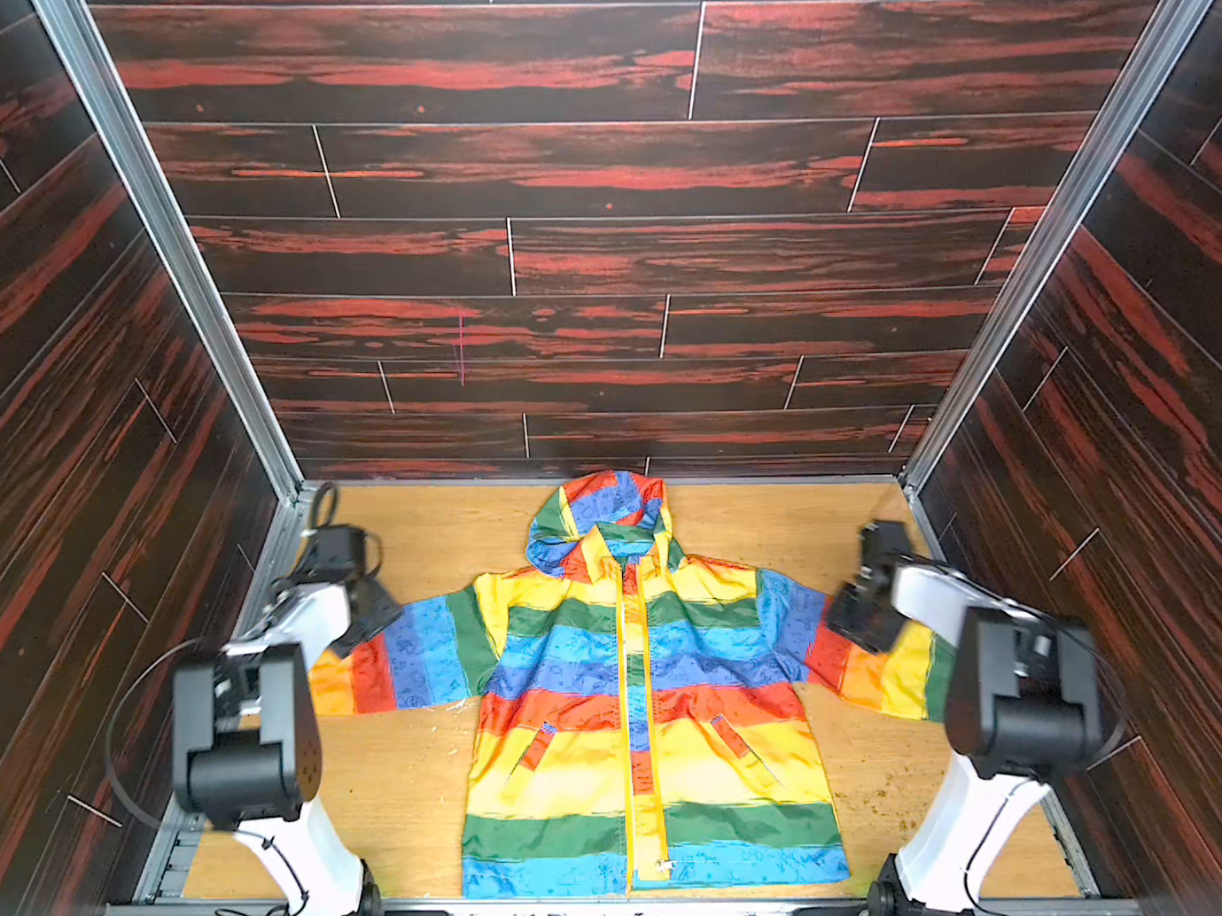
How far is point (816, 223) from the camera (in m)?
0.88
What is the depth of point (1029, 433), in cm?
94.0
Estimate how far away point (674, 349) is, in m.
1.02
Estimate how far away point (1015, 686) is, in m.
0.53
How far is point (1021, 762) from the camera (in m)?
0.53
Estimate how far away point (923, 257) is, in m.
0.92
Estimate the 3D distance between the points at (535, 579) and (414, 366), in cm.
39.7
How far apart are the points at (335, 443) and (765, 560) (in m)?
0.80
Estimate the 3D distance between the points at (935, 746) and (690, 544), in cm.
47.2
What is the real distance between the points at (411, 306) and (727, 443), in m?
0.59
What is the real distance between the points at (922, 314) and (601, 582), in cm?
63.4
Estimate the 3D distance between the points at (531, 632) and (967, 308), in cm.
82.8
